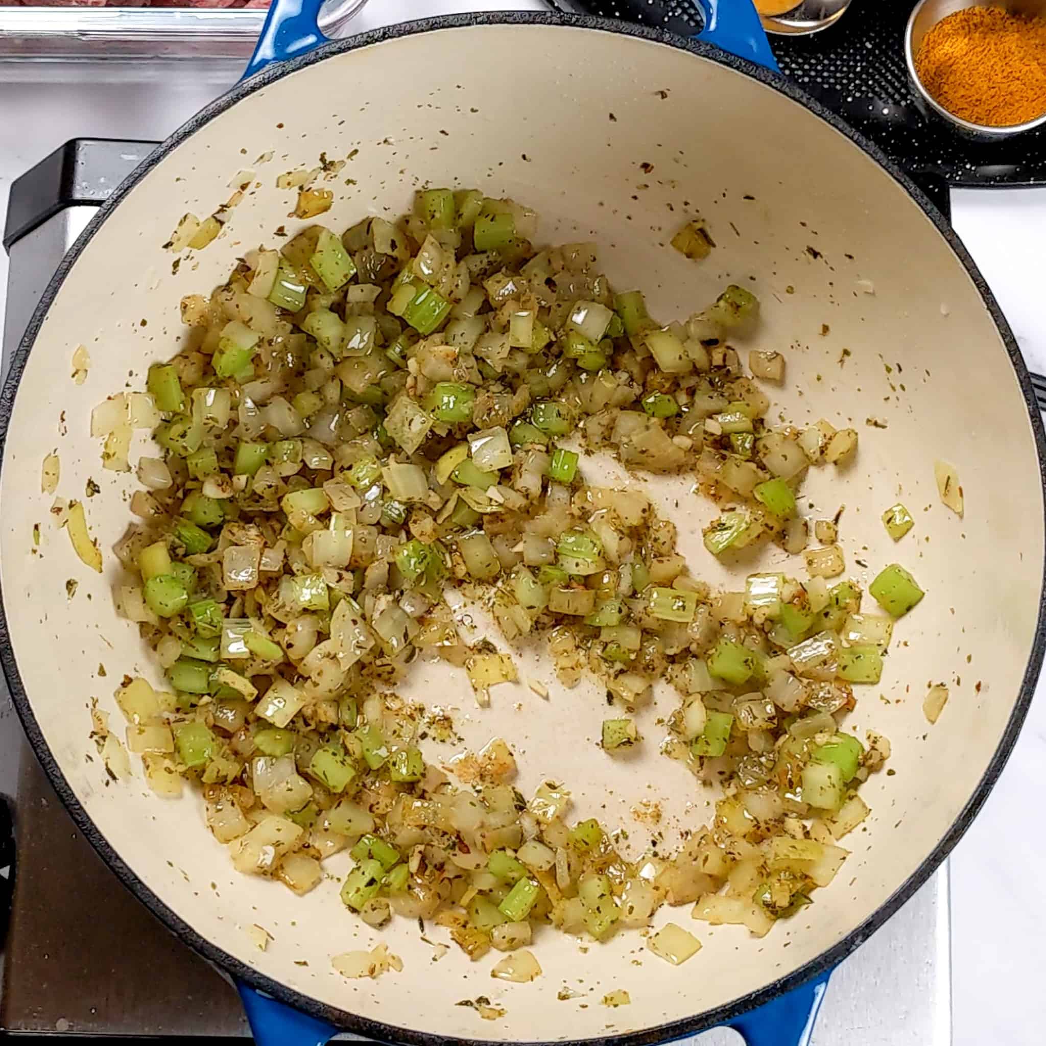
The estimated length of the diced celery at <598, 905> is 1.6 centimetres.
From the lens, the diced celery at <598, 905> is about 44.0 centimetres away.
